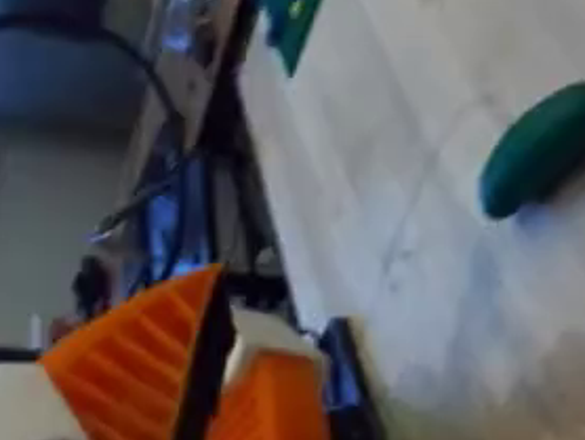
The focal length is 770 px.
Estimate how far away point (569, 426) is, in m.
0.354
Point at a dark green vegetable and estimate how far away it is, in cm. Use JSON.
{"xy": [573, 125], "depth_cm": 33.5}
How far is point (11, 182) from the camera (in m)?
4.106
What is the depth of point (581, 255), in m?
0.361
